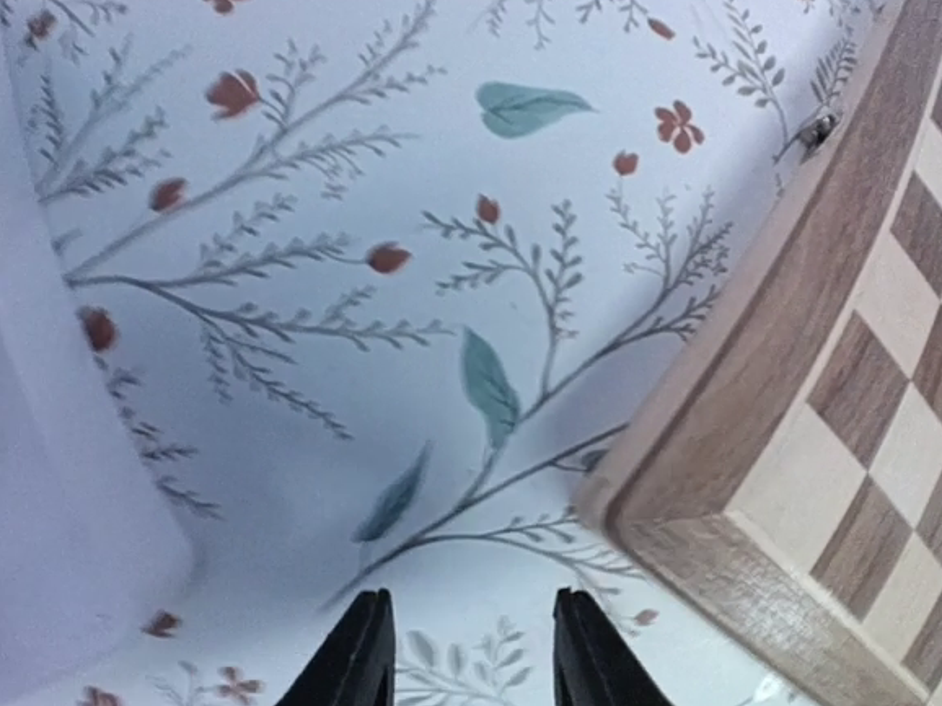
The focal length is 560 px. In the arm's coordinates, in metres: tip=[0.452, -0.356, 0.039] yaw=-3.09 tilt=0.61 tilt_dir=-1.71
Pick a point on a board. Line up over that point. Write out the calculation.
Board: at (801, 480)
Where the gripper would land: (458, 570)
Offset right in the picture ≈ 0.078 m
Offset up in the picture ≈ 0.019 m
Picture right, in the arm's axes = (cos(yaw), sin(yaw)) = (cos(-3.09), sin(-3.09)) = (-0.999, -0.052)
Picture up, in the arm's axes = (-sin(yaw), cos(yaw)) = (0.052, -0.999)
Move = offset right × picture right + offset up × picture up = 0.078 × (-0.999, -0.052) + 0.019 × (0.052, -0.999) = (-0.077, -0.023) m
Goal = tip + move = (0.452, -0.356) + (-0.077, -0.023) = (0.375, -0.379) m
Length of the move = √((-0.077)² + (-0.023)²) = 0.080 m
Already lined up (within 0.02 m)? 0.080 ≥ 0.02, so no
